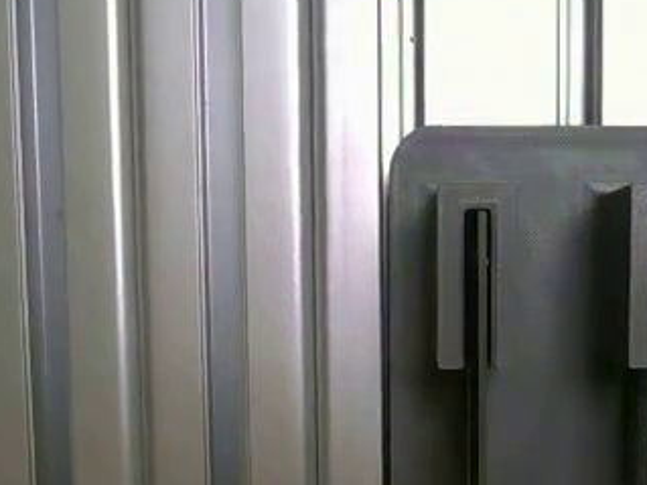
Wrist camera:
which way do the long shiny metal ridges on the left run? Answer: they run vertically, up and down the photo.
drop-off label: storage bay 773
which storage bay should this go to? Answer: it should go to storage bay 773.
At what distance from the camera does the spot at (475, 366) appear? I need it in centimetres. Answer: 14.9
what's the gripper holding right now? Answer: i can't see the gripper holding anything in this photo.
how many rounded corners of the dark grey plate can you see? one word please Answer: one
